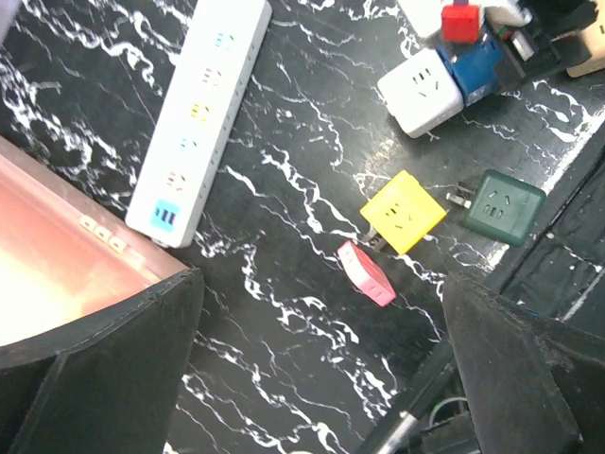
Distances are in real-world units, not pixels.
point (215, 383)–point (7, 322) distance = 24.9 cm.
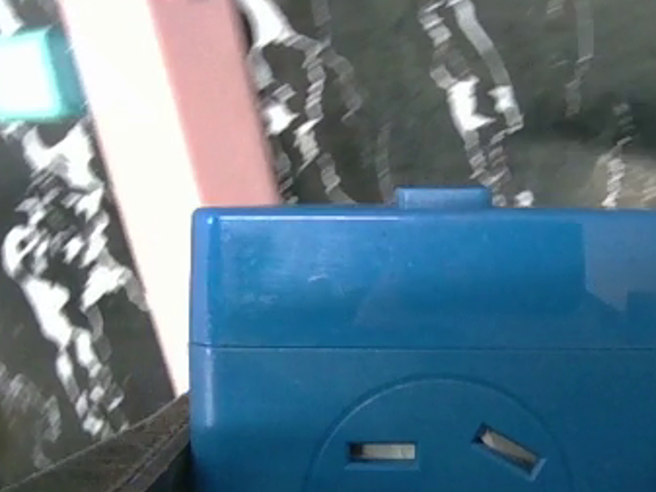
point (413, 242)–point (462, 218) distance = 0.6 cm.
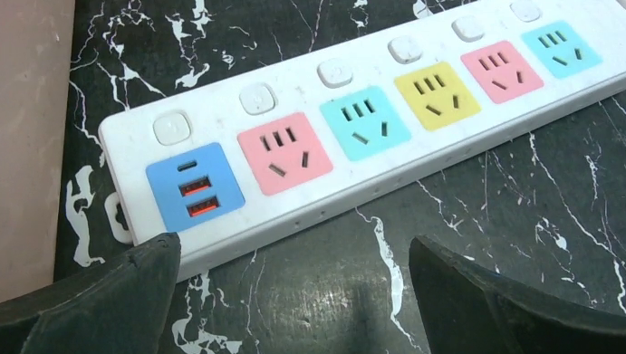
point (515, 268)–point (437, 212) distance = 4.7 cm.
